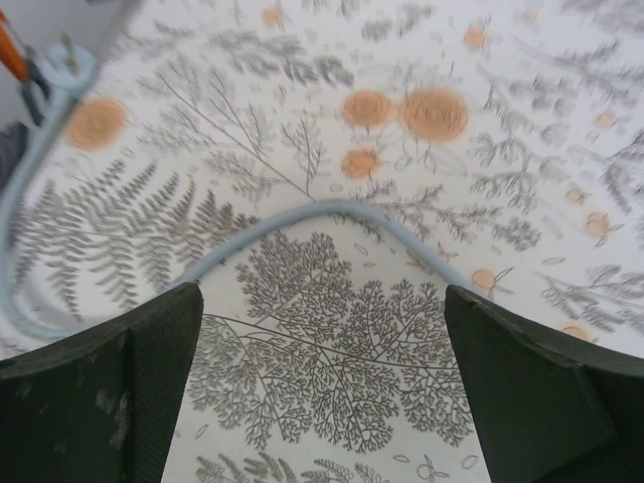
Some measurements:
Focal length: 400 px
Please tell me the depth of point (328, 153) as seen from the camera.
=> 0.23 metres
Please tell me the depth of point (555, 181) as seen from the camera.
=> 0.21 metres
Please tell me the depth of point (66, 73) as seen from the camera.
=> 0.28 metres
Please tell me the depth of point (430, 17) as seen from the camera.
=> 0.27 metres
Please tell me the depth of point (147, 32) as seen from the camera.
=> 0.29 metres
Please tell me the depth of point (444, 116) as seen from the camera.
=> 0.24 metres
